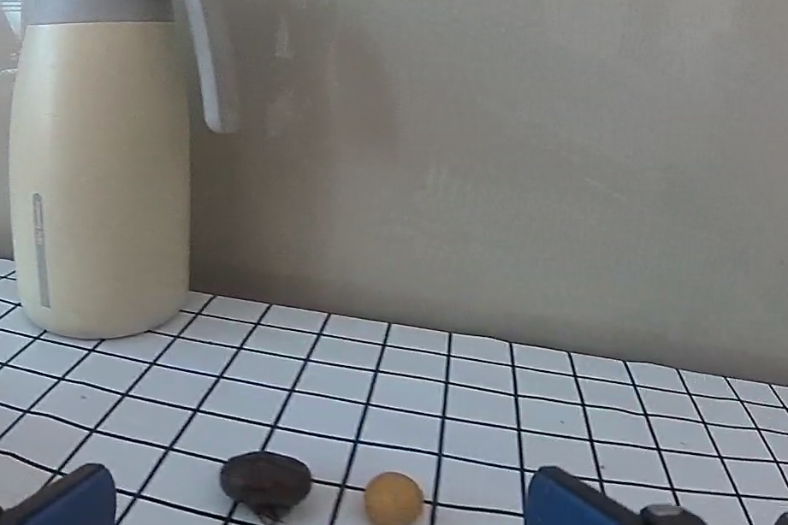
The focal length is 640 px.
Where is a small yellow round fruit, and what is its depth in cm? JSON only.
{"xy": [393, 499], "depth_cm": 28.1}
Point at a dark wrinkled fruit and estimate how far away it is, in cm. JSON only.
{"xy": [267, 478], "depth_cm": 28.2}
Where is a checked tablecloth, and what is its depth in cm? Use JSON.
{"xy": [511, 425], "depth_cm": 37.7}
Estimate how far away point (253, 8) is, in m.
0.447
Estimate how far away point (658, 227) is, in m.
0.442
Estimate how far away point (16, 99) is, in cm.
37.7
